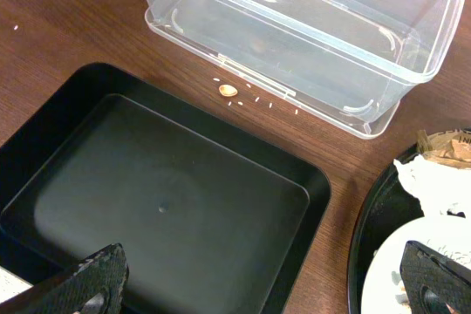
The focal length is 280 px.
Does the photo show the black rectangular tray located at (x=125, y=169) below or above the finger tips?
Above
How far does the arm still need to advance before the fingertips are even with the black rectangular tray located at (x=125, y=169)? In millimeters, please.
176 millimeters
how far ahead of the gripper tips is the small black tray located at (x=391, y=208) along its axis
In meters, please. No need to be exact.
0.17 meters
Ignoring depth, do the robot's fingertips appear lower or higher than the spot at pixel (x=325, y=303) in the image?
Higher
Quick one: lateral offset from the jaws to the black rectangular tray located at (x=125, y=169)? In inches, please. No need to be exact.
6 inches left
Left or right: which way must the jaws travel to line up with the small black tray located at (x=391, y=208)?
Right
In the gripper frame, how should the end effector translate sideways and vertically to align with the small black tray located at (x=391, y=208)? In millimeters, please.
128 millimeters right / 102 millimeters down
